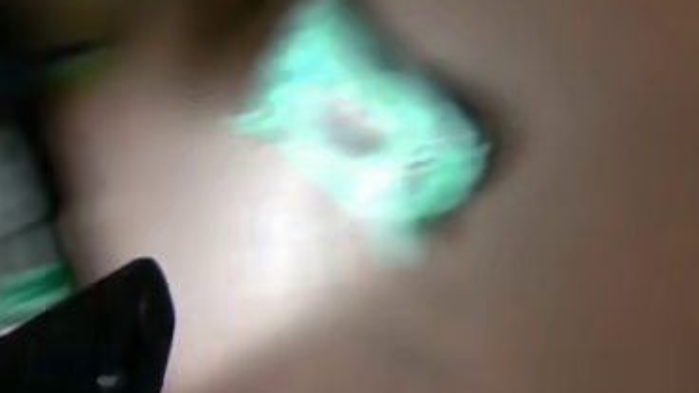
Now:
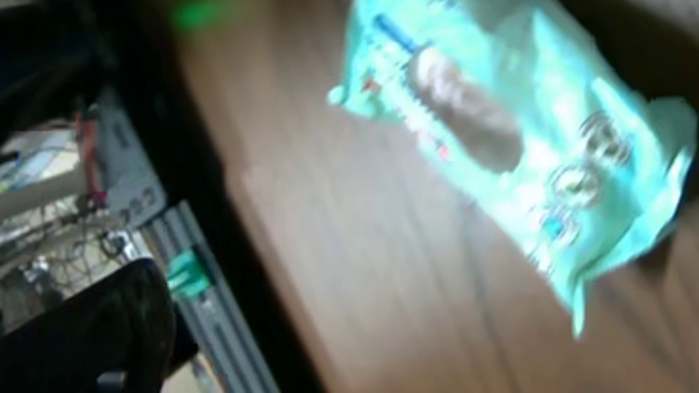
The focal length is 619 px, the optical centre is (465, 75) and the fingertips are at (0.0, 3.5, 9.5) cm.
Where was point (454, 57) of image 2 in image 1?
[352, 98]
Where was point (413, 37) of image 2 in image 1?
[323, 84]
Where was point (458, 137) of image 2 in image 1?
[342, 147]
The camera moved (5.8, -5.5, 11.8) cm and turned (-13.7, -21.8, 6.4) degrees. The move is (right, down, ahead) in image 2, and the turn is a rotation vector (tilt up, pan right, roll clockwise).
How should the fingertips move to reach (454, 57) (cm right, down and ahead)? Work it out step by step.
Match in image 1: (352, 98)
Lens distortion: small
Corrected for the turn = (352, 98) rotated by (13.7, 21.8, -6.4) degrees = (586, -54)
Shift in x = 586 - 454 = 132 px
Pixels from centre = 586 - 465 = 121 px
Depth = (focal length · move right - pixels from centre · move ahead) / shift = (619 · 5.8 - 121 · 11.8) / 132 = (3590.2 - 1427.8) / 132 = 2162.4 / 132 = 16.4 cm
Right of the camera = (x - centre x) · depth / focal length = (454 - 465) · 16.4 / 619 = -0.3 cm
Down from the camera = (y - centre y) · depth / focal length = (57 - 75) · 16.4 / 619 = -0.5 cm
Offset = (right, down, depth) - fingertips = (-0.3, -0.5, 16.4) - (0.0, 3.5, 9.5) = (-0.3, -4.0, 6.9) cm
Would the fingertips close on that exact spot? no
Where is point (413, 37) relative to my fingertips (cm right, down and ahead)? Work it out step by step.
Match in image 1: (323, 84)
Lens distortion: small
Corrected for the turn = (323, 84) rotated by (13.7, 21.8, -6.4) degrees = (555, -64)
Shift in x = 555 - 413 = 142 px
Pixels from centre = 555 - 465 = 90 px
Depth = (focal length · move right - pixels from centre · move ahead) / shift = (619 · 5.8 - 90 · 11.8) / 142 = (3590.2 - 1062) / 142 = 2528.2 / 142 = 17.8 cm
Right of the camera = (x - centre x) · depth / focal length = (413 - 465) · 17.8 / 619 = -1.5 cm
Down from the camera = (y - centre y) · depth / focal length = (37 - 75) · 17.8 / 619 = -1.1 cm
Offset = (right, down, depth) - fingertips = (-1.5, -1.1, 17.8) - (0.0, 3.5, 9.5) = (-1.5, -4.6, 8.3) cm
Would the fingertips close on that exact spot? no
